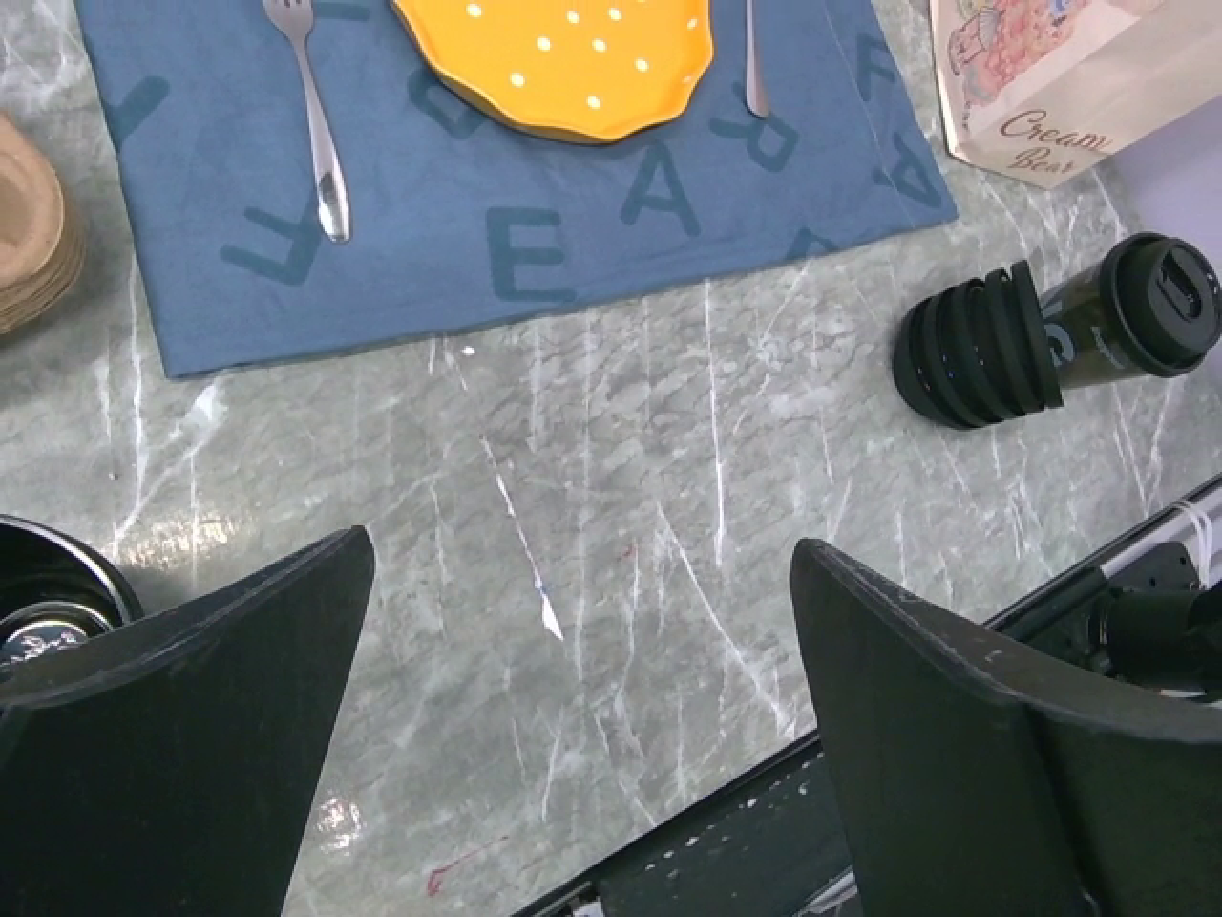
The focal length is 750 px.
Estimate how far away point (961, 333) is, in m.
0.423
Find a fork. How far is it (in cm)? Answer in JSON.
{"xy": [294, 27], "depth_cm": 37.0}
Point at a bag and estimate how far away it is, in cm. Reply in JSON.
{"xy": [1051, 85], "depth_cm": 46.7}
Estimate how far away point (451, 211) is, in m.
0.385
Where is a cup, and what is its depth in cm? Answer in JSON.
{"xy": [65, 597], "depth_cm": 27.7}
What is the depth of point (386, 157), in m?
0.377
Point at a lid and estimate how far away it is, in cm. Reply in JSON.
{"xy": [1169, 287], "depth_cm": 43.4}
